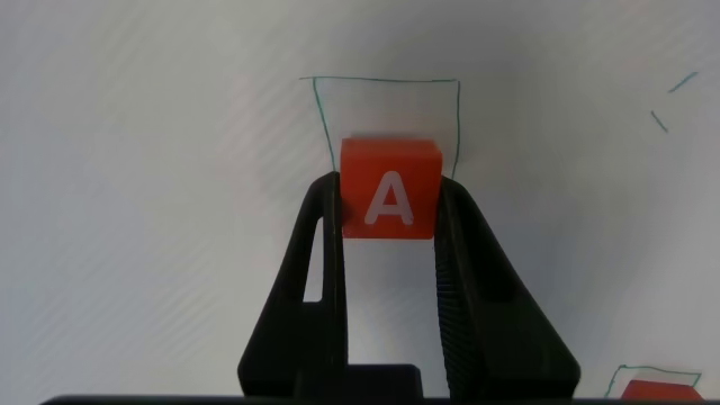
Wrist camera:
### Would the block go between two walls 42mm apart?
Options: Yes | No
Yes

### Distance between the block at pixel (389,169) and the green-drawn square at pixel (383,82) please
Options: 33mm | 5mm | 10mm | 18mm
33mm

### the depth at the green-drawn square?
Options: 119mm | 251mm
119mm

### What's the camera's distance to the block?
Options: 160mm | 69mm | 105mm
105mm

